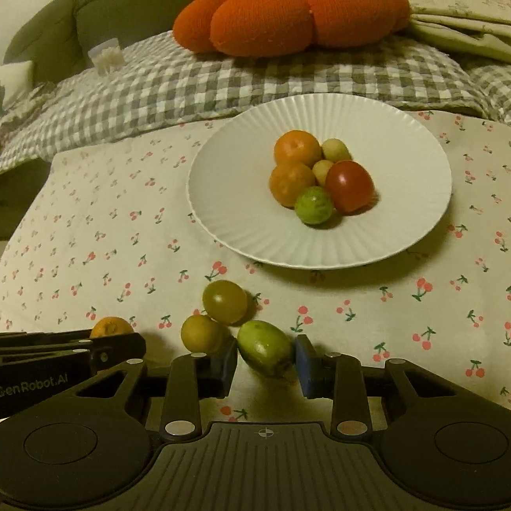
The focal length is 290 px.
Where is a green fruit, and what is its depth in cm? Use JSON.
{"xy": [265, 346], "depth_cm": 13.3}
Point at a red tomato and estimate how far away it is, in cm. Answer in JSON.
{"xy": [348, 181], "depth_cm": 19.9}
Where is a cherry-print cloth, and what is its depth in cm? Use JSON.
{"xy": [479, 302], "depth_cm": 17.0}
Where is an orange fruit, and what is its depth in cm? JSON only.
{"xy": [298, 146], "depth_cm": 23.1}
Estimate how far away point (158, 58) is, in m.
0.393
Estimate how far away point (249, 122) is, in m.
0.269
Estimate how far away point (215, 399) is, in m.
0.177
